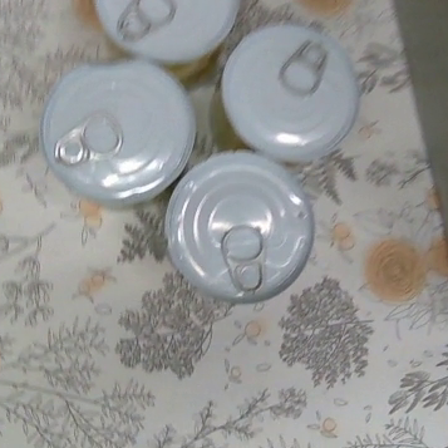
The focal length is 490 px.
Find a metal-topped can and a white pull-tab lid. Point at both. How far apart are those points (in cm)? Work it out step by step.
Metal-topped can: at (240, 216), depth ~ 23.9 cm
White pull-tab lid: at (290, 87), depth ~ 25.5 cm
Difference in the image plane ~ 7.0 cm
Depth difference = 25.5 - 23.9 = 1.6 cm
Total distance = sqrt(difference in the image plane**2 + depth difference**2) = sqrt(7.0**2 + 1.6**2) = 7.2 cm
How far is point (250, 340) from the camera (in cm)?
29.0
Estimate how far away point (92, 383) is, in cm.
27.3
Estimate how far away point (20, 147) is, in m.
0.29
